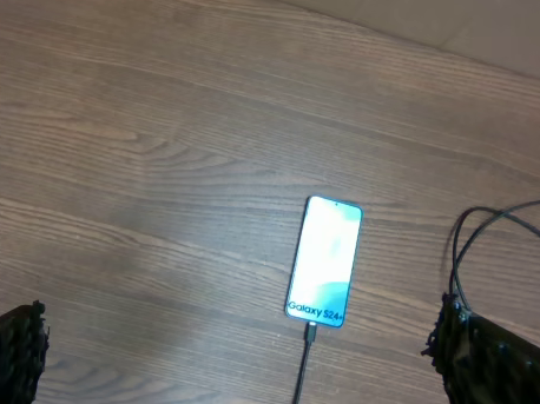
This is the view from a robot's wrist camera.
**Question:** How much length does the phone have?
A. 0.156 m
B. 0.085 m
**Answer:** A

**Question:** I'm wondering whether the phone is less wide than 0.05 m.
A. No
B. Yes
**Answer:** A

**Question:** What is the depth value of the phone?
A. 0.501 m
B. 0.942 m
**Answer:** A

